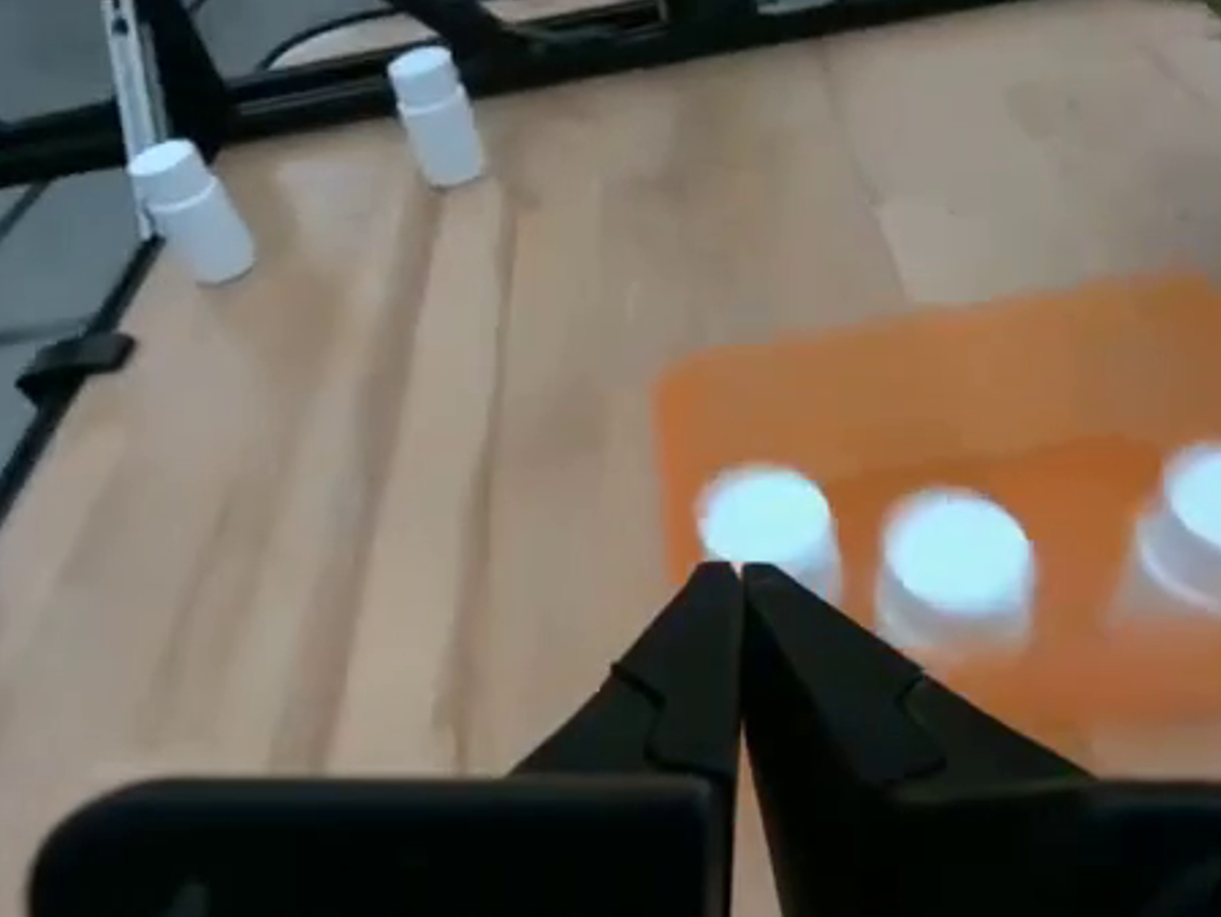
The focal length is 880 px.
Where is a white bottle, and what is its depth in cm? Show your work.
Pixel: (435, 112)
Endpoints: (406, 127), (470, 105)
Size in pixels = √((470 − 406)² + (127 − 105)²) = 68 px
Real size ≈ 3.9 cm
Depth = focal length × real size / size in pixels = 880 × 3.9 / 68 = 50.5 cm
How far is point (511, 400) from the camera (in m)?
0.39
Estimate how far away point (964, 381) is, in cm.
34.7
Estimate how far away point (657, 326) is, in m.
0.41
